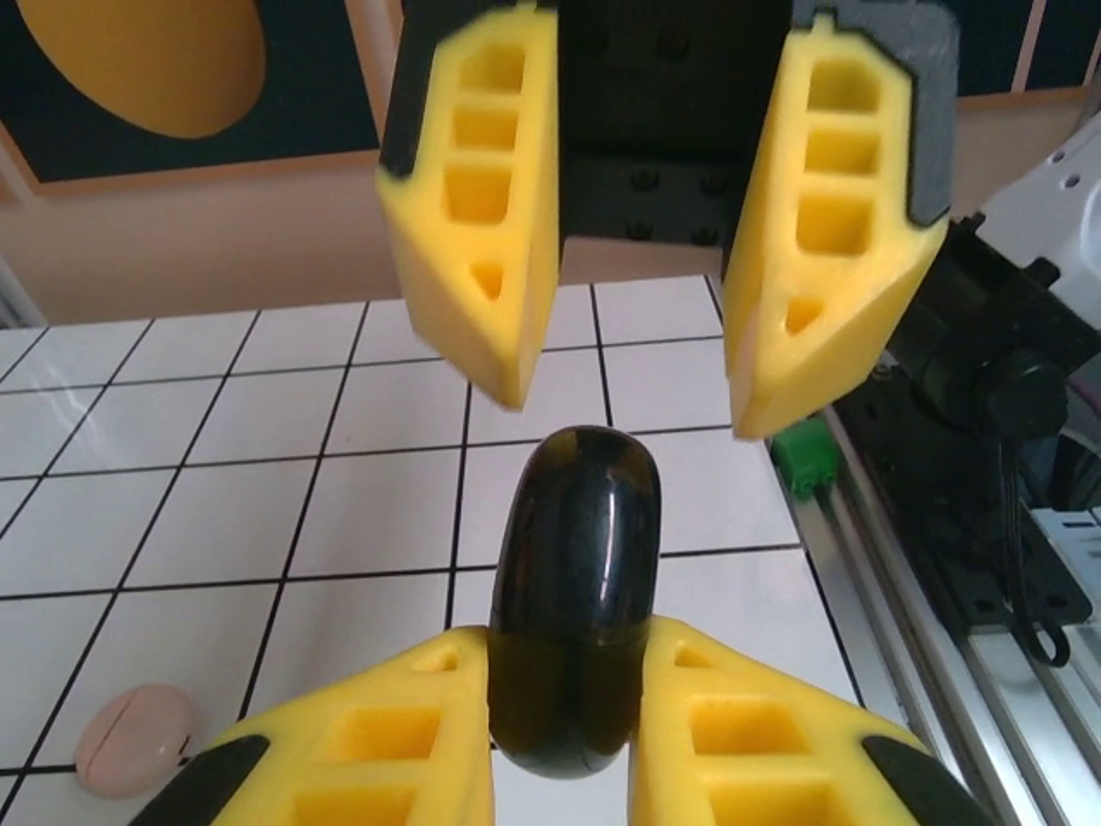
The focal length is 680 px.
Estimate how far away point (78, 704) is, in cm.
34.7
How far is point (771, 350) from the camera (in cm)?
9.4
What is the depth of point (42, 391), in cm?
54.9
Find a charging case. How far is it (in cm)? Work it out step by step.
Position in the image: (575, 568)
Edges: (547, 774), (597, 427)
Apparent size = √((597 − 547)² + (774 − 427)²) = 351 px
Real size ≈ 4.3 cm
Distance = focal length × real size / apparent size = 680 × 4.3 / 351 = 8.3 cm
